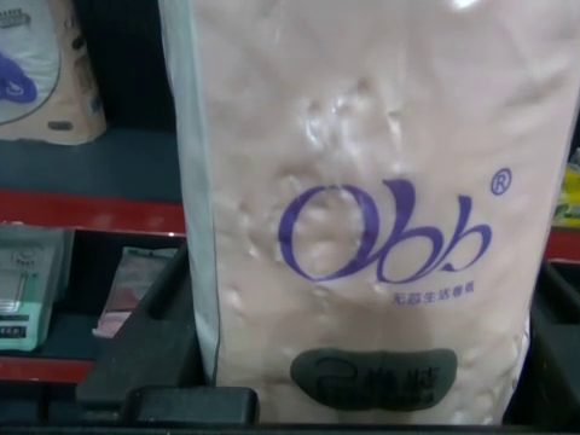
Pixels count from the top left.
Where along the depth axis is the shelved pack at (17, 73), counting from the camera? 45.3 centimetres
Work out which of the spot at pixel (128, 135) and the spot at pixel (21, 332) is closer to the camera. the spot at pixel (128, 135)
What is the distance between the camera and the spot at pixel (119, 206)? 45.0 centimetres
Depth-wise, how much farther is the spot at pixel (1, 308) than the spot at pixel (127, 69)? 22.9 centimetres
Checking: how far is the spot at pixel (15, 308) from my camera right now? 75.9 centimetres
